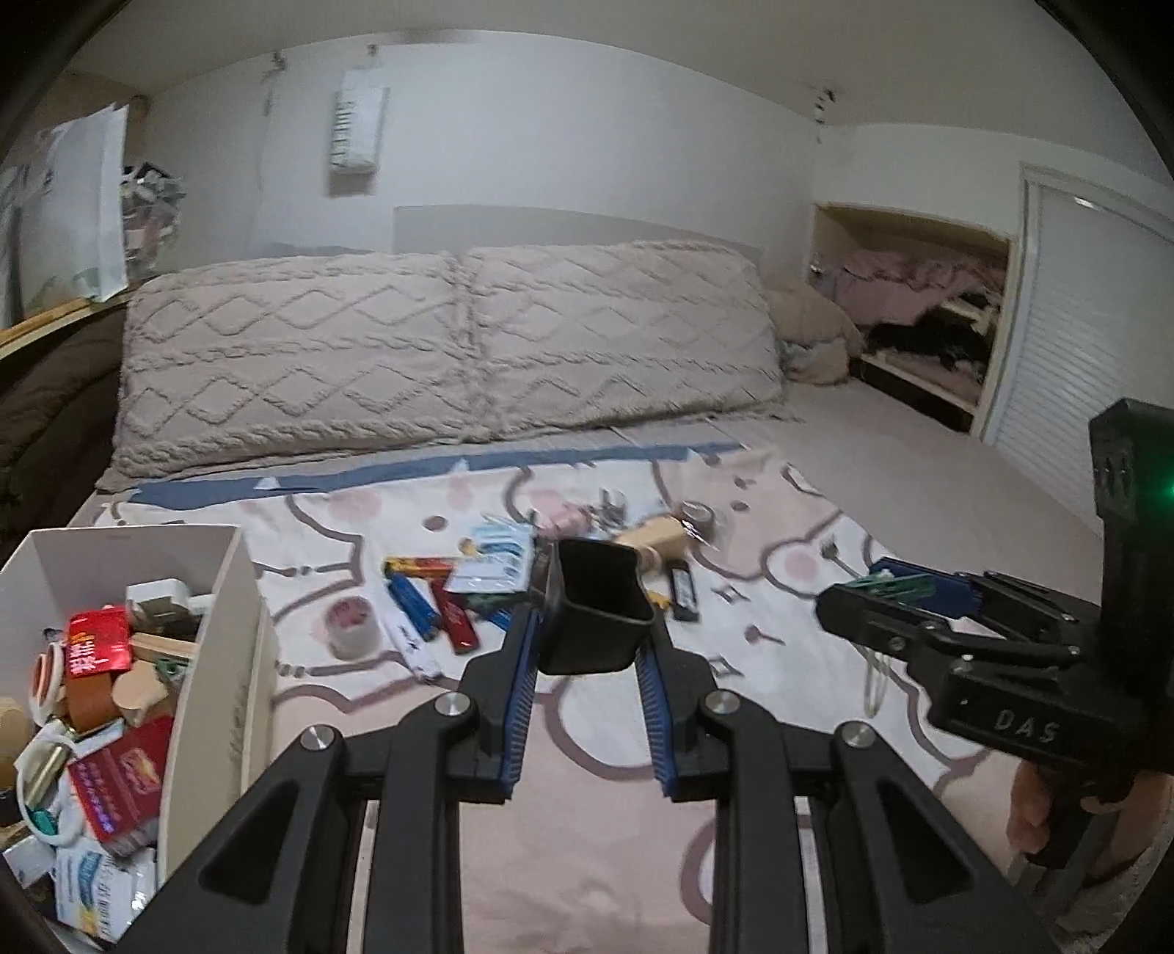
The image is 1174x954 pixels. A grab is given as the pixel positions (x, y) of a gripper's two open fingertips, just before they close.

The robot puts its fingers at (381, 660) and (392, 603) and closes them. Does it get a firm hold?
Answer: No

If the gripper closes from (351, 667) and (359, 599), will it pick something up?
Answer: Yes

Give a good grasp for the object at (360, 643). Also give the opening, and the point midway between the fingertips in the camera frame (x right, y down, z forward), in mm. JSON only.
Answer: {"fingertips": [[318, 643], [388, 619]], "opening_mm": 63, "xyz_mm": [-183, 102, 320]}

